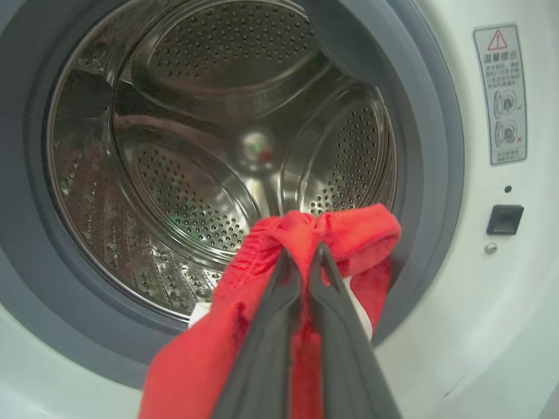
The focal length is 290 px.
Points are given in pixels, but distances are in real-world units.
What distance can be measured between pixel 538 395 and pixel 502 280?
134mm

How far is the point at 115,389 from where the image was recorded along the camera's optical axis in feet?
0.802

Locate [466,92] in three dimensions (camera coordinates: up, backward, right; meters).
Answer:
(0.071, -0.163, 0.112)

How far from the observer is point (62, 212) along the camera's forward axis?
0.275m

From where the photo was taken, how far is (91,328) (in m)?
0.239

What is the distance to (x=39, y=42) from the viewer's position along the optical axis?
0.646 ft

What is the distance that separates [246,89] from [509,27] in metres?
0.398

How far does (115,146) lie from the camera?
53.1 cm

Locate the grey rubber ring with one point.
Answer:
(428,145)

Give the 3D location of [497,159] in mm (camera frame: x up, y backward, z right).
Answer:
(33, -174, 144)

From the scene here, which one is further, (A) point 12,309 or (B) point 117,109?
(B) point 117,109

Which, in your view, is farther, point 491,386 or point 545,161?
point 491,386

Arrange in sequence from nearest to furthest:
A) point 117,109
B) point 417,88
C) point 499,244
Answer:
point 417,88 < point 499,244 < point 117,109

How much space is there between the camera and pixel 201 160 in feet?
1.834

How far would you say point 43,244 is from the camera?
0.795 feet

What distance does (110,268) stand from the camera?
314 millimetres

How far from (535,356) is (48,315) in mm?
390

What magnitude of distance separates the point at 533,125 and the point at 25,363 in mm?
414
